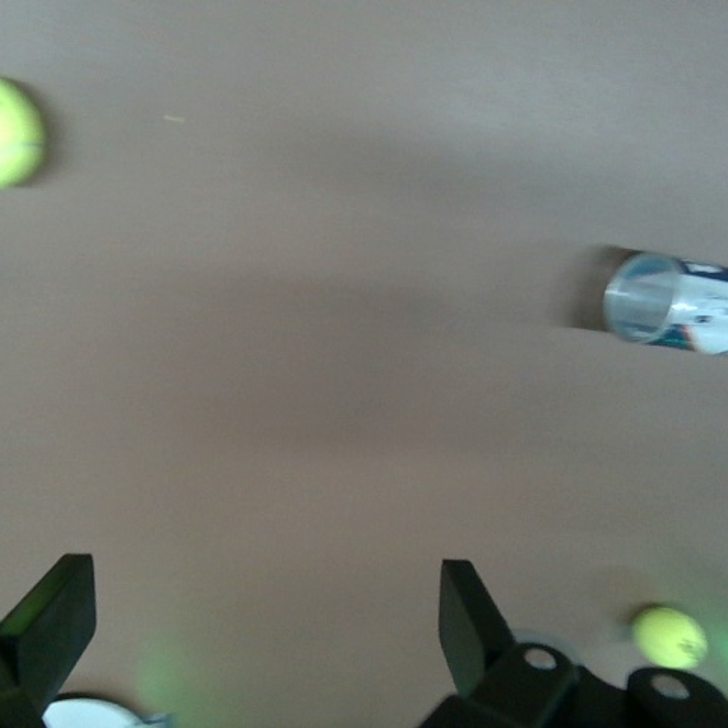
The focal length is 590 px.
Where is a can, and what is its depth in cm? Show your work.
Position in the image: (713, 310)
Endpoints: (691, 349), (704, 262)
Size in pixels = sqrt((704 - 691)^2 + (349 - 262)^2) = 88 px
Physical size ≈ 7.1 cm
Distance = focal length * physical size / size in pixels = 590 * 7.1 / 88 = 47.6 cm
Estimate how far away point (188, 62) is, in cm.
39.5
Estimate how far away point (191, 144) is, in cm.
41.8
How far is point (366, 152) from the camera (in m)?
0.438
